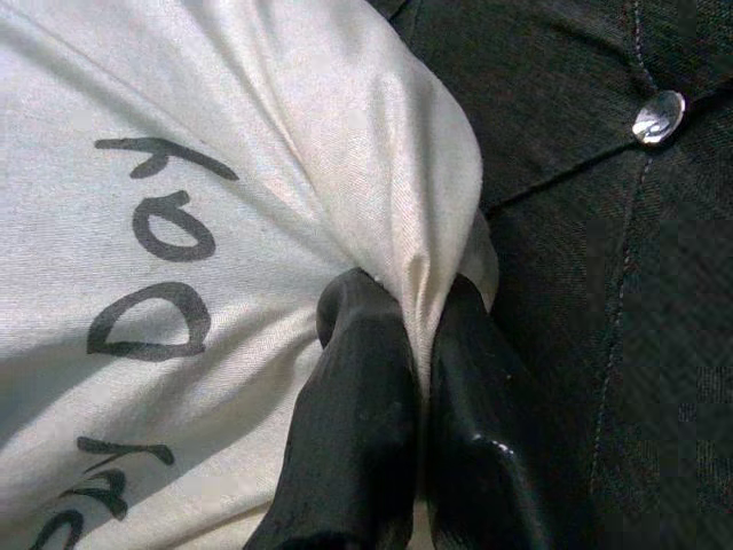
Input: Which one is less deep in the scene, point (573, 86) or point (155, 112)? Use a full sentence.
Output: Of point (155, 112) and point (573, 86), the one nearer the lens is point (155, 112).
Input: Point (710, 60) vs point (204, 405), which is nearer the lens? Use a full sentence.
Output: Looking at point (710, 60) and point (204, 405), what sits nearer the lens is point (204, 405).
Input: How much farther away does point (463, 23) sit than point (441, 95)? Use a full sentence.
Output: The depth of point (463, 23) minus the depth of point (441, 95) comes out to 6.4 in.
Input: How much is the distance from point (573, 86) to point (620, 108)? Use a full sentence.
Output: Measured in 3D, the distance from point (573, 86) to point (620, 108) is 1.0 in.
Input: What's the depth of point (620, 108) in this frame? Use a full sentence.
Output: The distance from the camera to point (620, 108) comes out to 6.8 in.
